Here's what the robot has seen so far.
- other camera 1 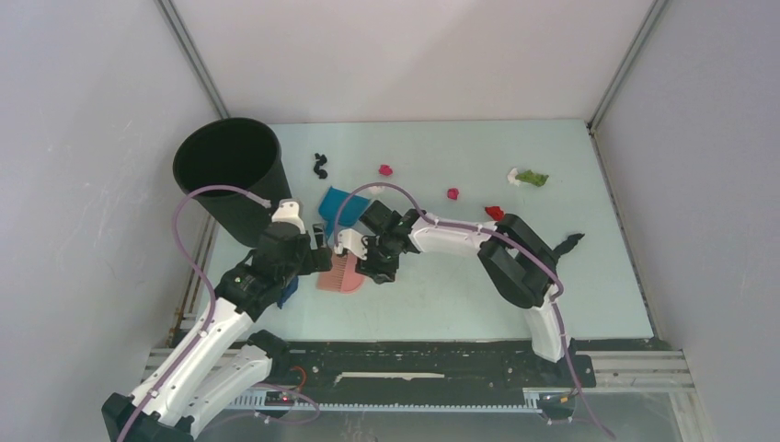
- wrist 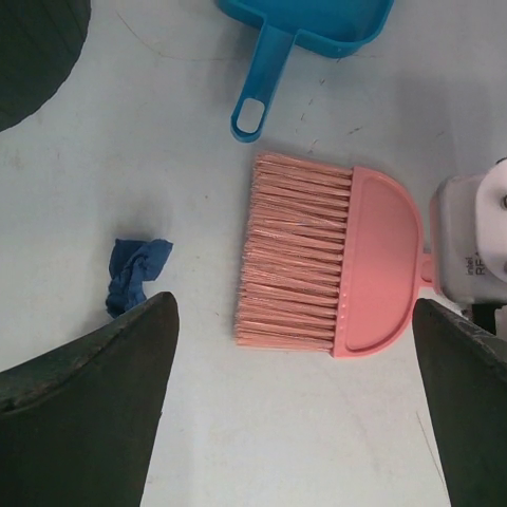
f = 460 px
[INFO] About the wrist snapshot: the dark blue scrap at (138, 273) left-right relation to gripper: left
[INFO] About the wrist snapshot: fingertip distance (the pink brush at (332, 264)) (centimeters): 14
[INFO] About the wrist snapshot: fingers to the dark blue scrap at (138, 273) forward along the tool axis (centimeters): 7
